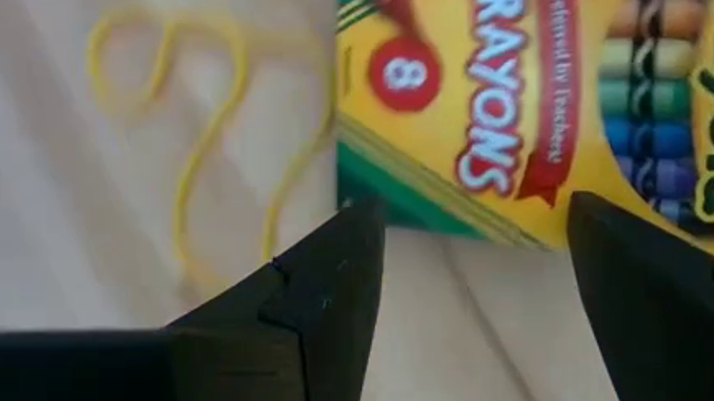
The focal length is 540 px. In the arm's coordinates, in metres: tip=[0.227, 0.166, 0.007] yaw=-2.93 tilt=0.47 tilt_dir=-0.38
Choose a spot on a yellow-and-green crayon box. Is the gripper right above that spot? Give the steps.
Yellow-and-green crayon box: at (578, 53)
Where the gripper would land: (507, 209)
Offset right in the image ≈ 0.015 m
Offset up in the image ≈ 0.035 m
Image right, in the arm's axes = (cos(yaw), sin(yaw)) = (cos(-2.93), sin(-2.93)) = (-0.978, -0.210)
Image up, in the arm's axes = (-sin(yaw), cos(yaw)) = (0.210, -0.978)
Move = offset right × image right + offset up × image up = 0.015 × (-0.978, -0.210) + 0.035 × (0.210, -0.978) = (-0.007, -0.037) m
Target = tip + move = (0.227, 0.166) + (-0.007, -0.037) = (0.220, 0.129) m
Length of the move = √((-0.007)² + (-0.037)²) = 0.038 m
Lined up (within 0.02 m)? 0.038 ≥ 0.02, so no
